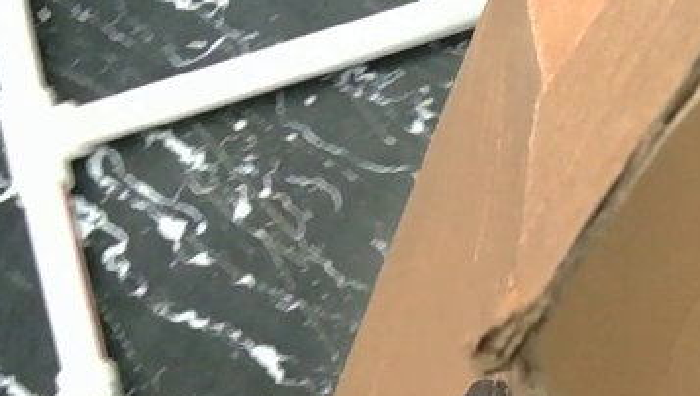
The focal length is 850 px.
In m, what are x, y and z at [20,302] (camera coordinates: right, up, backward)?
(-0.212, -0.072, -0.607)

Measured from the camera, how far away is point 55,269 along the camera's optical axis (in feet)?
1.887

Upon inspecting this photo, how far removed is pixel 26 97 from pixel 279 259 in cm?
19.5

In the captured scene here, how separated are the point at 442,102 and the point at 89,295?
255mm

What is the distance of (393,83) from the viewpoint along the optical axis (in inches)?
22.27

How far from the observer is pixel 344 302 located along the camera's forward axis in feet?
1.779

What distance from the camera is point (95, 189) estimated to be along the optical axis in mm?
610

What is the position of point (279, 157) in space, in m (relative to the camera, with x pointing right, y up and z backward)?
(-0.042, 0.025, -0.577)

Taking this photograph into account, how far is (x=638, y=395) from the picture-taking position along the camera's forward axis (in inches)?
15.66

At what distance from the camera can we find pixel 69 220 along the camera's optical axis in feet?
1.928

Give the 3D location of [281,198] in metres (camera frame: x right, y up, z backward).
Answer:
(-0.041, -0.002, -0.570)

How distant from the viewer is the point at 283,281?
21.94 inches

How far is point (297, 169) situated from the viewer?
1.875ft

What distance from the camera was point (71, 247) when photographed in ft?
1.905

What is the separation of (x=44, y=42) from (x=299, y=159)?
0.667ft
